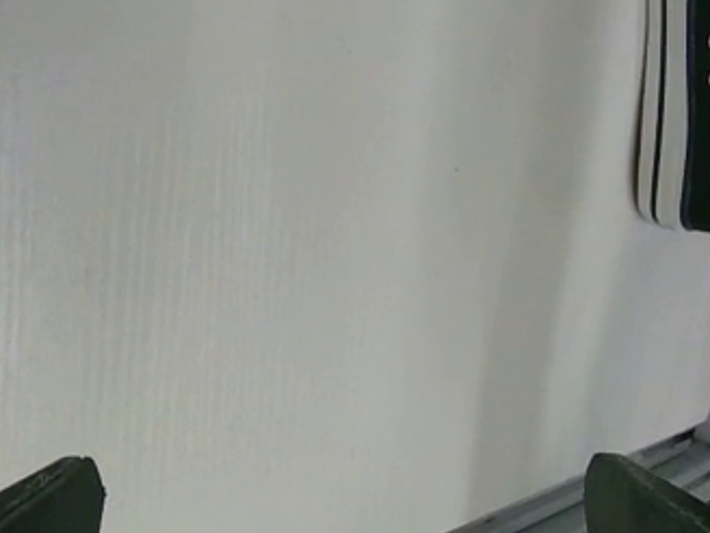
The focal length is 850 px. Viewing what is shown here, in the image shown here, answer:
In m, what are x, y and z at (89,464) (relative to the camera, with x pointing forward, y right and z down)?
(0.141, -0.046, 0.034)

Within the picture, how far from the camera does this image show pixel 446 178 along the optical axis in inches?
13.63

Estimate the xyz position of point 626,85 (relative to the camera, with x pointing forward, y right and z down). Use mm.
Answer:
(437, 135, -89)

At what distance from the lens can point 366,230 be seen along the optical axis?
1.043 feet

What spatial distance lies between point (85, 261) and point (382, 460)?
17.0 cm

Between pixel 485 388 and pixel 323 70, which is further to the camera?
pixel 485 388

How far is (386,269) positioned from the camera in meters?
0.330

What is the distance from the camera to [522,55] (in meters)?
0.366

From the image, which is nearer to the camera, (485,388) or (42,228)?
(42,228)

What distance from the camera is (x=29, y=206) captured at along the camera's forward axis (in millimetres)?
220

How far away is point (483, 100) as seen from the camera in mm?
354

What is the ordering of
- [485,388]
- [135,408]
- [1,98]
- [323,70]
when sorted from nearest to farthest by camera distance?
[1,98] < [135,408] < [323,70] < [485,388]

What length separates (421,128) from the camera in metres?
0.329

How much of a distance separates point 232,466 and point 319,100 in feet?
0.420

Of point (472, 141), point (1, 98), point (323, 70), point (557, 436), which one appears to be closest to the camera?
point (1, 98)

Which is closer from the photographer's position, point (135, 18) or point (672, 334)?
point (135, 18)

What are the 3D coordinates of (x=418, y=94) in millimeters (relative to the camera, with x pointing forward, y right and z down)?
(324, 23, -63)

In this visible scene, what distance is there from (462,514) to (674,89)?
0.236 meters

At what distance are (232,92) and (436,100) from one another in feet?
0.322

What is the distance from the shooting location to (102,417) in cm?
24.8

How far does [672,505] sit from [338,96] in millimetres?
209

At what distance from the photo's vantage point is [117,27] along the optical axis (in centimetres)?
23.0

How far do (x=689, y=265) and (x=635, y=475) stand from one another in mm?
459
